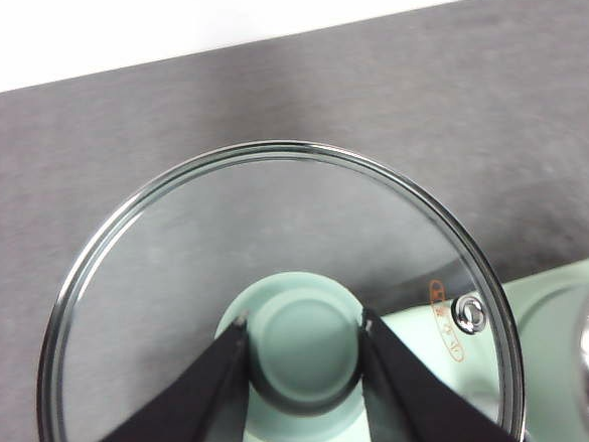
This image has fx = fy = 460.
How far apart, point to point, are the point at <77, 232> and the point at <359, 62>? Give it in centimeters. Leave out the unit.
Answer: 33
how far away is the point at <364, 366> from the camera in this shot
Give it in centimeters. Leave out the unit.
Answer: 11
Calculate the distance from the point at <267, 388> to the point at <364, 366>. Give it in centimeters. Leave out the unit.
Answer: 2
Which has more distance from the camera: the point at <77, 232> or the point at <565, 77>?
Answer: point at <565, 77>
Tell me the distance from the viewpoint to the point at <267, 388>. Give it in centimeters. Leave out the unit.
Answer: 11
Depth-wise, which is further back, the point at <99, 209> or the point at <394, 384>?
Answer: point at <99, 209>
